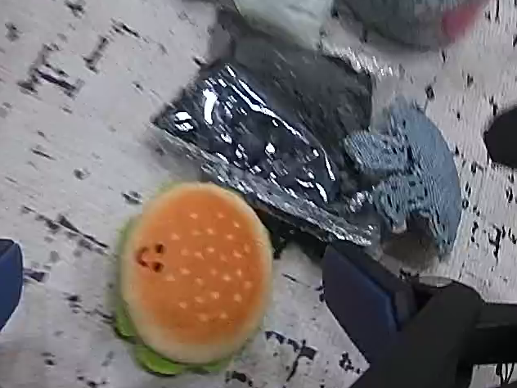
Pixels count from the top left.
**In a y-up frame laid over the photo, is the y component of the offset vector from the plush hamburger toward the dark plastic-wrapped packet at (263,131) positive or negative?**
positive

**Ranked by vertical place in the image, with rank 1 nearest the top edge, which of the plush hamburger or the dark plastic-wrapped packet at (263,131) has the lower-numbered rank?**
the dark plastic-wrapped packet

